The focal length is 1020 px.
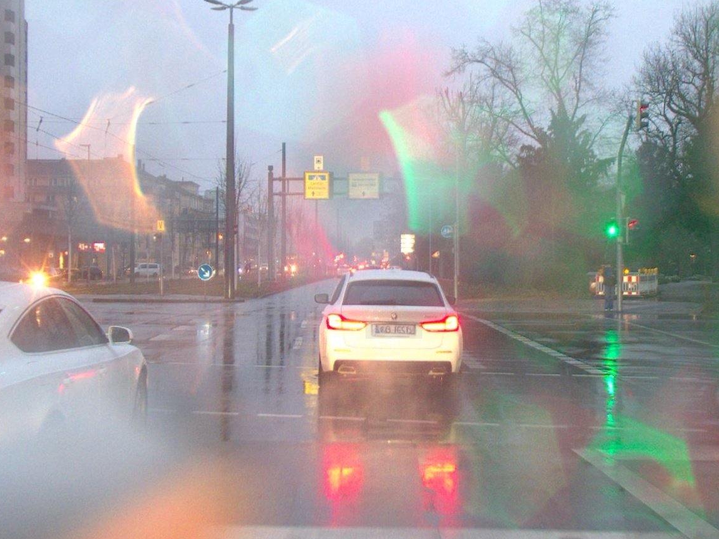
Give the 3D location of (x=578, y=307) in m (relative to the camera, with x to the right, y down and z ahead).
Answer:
(10.85, 1.81, 50.07)

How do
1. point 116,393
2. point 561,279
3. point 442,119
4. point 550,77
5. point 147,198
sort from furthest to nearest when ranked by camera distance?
1. point 550,77
2. point 442,119
3. point 561,279
4. point 147,198
5. point 116,393

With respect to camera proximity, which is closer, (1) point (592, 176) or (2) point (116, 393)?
(2) point (116, 393)

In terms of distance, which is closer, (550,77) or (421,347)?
(421,347)

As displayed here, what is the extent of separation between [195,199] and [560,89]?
32110 mm

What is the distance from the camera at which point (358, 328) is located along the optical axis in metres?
12.1

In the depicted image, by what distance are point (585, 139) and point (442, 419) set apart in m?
50.0

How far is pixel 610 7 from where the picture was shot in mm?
12686

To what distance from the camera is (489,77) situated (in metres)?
67.7

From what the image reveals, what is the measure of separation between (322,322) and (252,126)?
53.8 meters

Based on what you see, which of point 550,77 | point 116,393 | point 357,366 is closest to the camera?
point 116,393

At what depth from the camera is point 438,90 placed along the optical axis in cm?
6465

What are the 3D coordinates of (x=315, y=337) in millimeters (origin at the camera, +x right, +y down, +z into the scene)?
(-520, 769, 12053)

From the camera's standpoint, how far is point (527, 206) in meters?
56.0

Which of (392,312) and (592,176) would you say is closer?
(392,312)

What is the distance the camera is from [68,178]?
60.8 metres

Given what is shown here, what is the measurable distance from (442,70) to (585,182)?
12.3m

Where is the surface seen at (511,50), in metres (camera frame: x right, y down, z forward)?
(10.29, -14.12, 68.15)

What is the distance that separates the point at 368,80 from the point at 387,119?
8.76 feet

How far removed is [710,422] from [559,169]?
4971cm

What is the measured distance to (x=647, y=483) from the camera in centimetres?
746

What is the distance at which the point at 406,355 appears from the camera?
12002 millimetres

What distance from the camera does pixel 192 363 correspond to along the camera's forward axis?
40.6 meters
